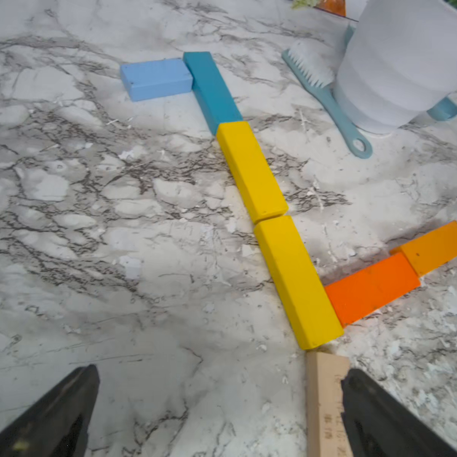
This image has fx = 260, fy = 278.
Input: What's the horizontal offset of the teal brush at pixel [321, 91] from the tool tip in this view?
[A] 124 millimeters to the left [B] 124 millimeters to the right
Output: [B] 124 millimeters to the right
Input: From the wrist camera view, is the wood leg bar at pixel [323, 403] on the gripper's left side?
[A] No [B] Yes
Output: [A] No
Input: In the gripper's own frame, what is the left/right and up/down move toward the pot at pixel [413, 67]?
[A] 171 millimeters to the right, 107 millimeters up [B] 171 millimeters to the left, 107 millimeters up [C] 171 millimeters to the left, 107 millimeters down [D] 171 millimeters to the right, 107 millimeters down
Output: [A] 171 millimeters to the right, 107 millimeters up
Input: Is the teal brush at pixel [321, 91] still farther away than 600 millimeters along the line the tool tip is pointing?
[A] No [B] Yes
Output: [A] No
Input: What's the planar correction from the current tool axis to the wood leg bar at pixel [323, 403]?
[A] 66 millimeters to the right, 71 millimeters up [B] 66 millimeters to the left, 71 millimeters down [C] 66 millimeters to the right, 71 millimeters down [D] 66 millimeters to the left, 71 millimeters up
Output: [C] 66 millimeters to the right, 71 millimeters down
